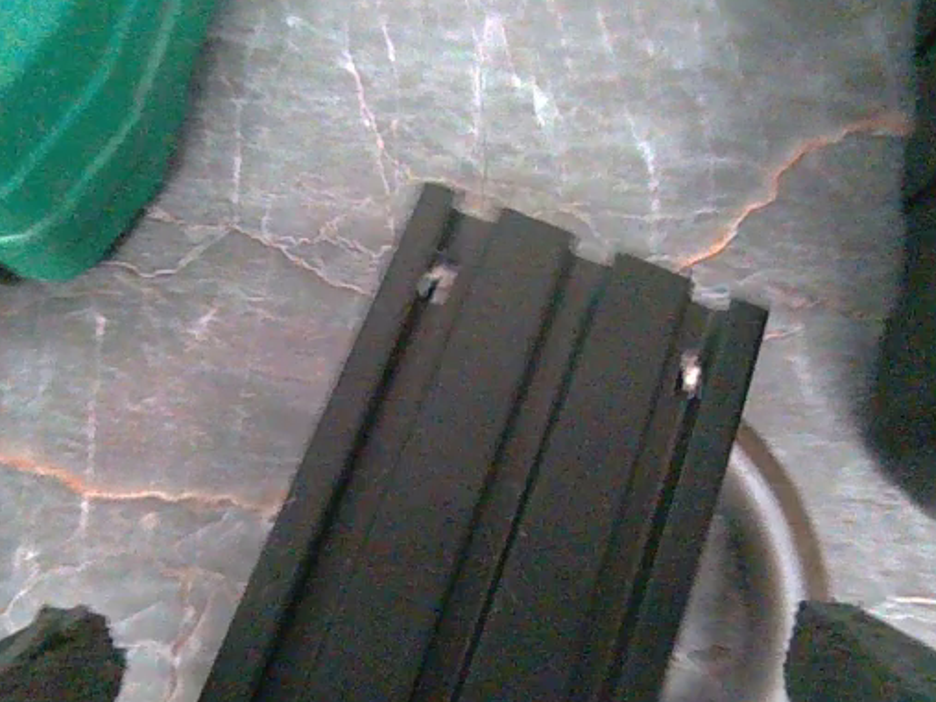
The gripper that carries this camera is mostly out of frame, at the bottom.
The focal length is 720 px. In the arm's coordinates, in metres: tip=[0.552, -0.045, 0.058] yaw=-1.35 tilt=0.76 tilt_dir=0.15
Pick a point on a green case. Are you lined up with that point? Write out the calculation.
Green case: pixel (19, 96)
Where the gripper would land if it went straight down: (458, 676)
Error right in the image ≈ -0.069 m
Error up in the image ≈ 0.085 m
Image right, in the arm's axes = (cos(yaw), sin(yaw)) = (cos(-1.35), sin(-1.35)) = (0.219, -0.976)
Image up, in the arm's axes = (-sin(yaw), cos(yaw)) = (0.976, 0.219)
Move = error right × image right + error up × image up = -0.069 × (0.219, -0.976) + 0.085 × (0.976, 0.219) = (0.068, 0.086) m
Target = tip + move = (0.552, -0.045) + (0.068, 0.086) = (0.620, 0.041) m
Length of the move = √(0.068² + 0.086²) = 0.110 m
Lined up (within 0.02 m)? 0.110 ≥ 0.02, so no
